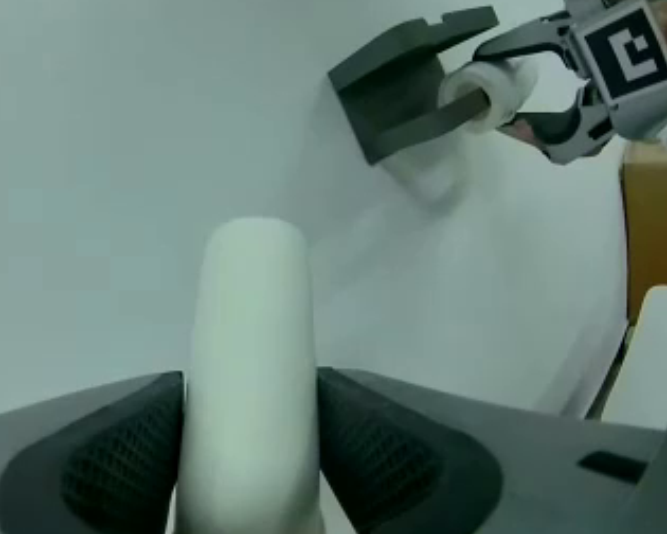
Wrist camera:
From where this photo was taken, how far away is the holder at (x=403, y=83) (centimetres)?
31.8 cm.
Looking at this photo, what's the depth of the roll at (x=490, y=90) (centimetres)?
24.6 cm.
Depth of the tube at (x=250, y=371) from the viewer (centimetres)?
9.4 cm.
